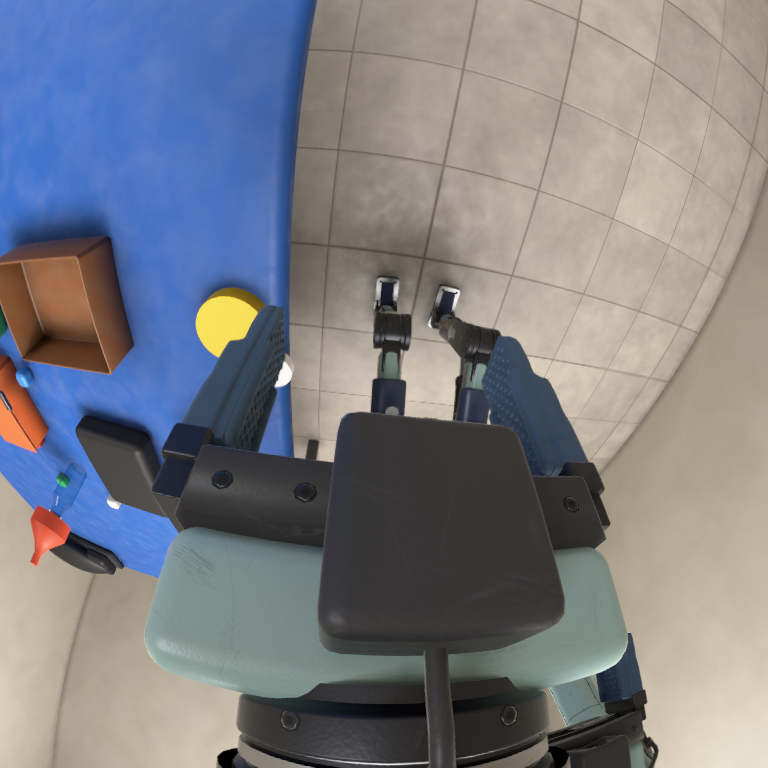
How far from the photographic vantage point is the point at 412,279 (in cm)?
109.4

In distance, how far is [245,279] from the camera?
11.84 inches

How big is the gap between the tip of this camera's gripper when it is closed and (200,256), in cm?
23.7

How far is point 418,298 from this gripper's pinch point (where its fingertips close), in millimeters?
1023

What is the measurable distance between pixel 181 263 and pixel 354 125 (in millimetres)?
779

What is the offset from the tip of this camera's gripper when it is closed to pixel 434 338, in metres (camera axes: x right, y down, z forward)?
(0.177, -0.145, 1.083)

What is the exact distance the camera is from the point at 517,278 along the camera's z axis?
1080mm

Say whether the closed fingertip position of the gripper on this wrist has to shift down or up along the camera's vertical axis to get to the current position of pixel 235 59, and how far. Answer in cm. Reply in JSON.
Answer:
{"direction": "up", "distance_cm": 23.3}

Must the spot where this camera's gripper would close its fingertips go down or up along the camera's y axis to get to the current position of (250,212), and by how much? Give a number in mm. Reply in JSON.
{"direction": "up", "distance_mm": 128}

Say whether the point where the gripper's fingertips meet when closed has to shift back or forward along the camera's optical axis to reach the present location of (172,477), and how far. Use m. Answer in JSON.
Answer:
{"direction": "back", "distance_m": 0.084}

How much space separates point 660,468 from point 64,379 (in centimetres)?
214.2

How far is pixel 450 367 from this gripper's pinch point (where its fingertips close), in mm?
1194

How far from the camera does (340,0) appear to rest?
0.523 metres

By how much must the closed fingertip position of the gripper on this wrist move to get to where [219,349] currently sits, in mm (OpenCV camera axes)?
(-169, -18, 171)

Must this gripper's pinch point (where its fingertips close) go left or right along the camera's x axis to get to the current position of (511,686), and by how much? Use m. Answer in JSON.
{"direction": "right", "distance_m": 0.019}

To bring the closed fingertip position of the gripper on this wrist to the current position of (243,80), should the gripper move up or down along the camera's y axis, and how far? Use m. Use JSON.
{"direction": "up", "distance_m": 0.217}

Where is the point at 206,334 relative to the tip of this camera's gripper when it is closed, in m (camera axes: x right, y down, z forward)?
(-0.179, -0.032, 0.159)

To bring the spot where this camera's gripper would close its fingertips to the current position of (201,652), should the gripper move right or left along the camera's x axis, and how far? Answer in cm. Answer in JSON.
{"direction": "left", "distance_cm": 3.1}

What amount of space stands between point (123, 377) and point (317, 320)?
2.791 ft

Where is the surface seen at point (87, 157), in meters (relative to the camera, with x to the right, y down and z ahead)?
(-0.283, -0.216, 0.200)
